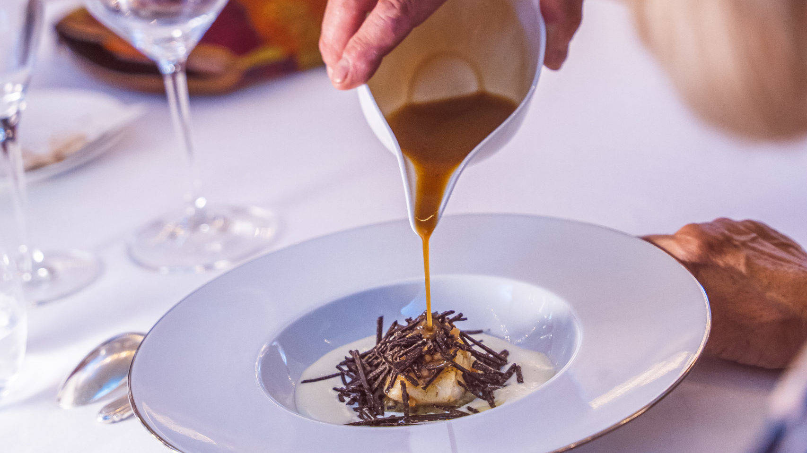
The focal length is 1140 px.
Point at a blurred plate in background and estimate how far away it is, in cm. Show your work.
Location: (70, 128)
Endpoints: (2, 175), (139, 104)
Size in the image = √((139 − 2)² + (175 − 104)²) = 154 px
Actual size ≈ 9.8 cm
Depth = focal length × actual size ÷ size in the image = 1140 × 9.8 ÷ 154 = 72.5 cm
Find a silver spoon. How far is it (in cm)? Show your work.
Location: (100, 371)
Endpoints: (61, 406), (143, 334)
Size in the image = √((143 − 61)² + (406 − 334)²) = 109 px
Actual size ≈ 4.7 cm
Depth = focal length × actual size ÷ size in the image = 1140 × 4.7 ÷ 109 = 49.2 cm
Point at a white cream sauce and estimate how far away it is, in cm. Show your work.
Location: (343, 414)
Endpoints: (294, 392), (554, 367)
Size in the image = √((554 − 294)² + (392 − 367)²) = 261 px
Actual size ≈ 10.9 cm
Depth = focal length × actual size ÷ size in the image = 1140 × 10.9 ÷ 261 = 47.6 cm
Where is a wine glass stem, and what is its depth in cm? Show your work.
Location: (183, 126)
Endpoints: (170, 61), (197, 211)
Size in the image = √((197 − 170)² + (211 − 61)²) = 152 px
Actual size ≈ 8.8 cm
Depth = focal length × actual size ÷ size in the image = 1140 × 8.8 ÷ 152 = 66.0 cm
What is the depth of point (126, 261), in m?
0.608
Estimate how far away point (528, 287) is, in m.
0.500
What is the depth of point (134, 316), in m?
0.549
